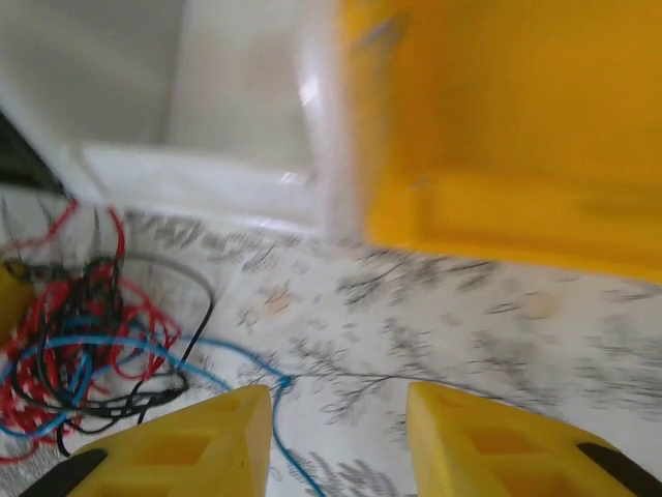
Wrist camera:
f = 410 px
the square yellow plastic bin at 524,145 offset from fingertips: right 2 inches / up 2 inches / forward 3 inches
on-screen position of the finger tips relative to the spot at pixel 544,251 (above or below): below
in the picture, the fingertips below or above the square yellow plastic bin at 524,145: below
